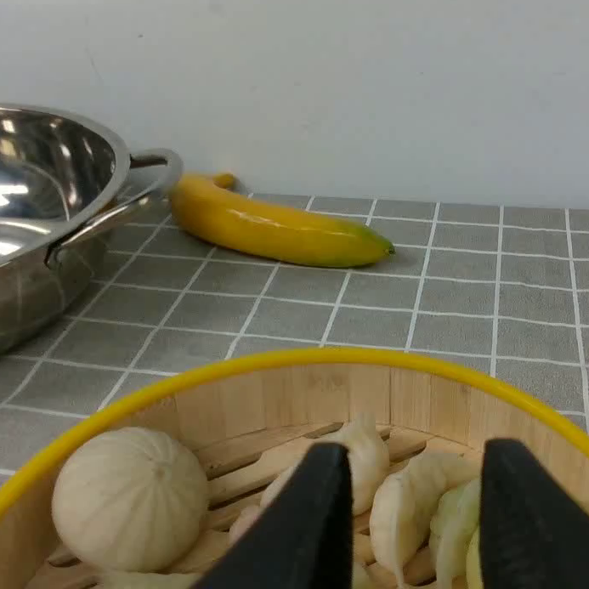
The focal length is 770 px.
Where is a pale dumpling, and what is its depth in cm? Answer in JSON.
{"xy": [132, 488], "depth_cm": 25.2}
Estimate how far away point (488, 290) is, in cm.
48.5
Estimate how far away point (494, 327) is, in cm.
44.9
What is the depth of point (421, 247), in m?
0.531
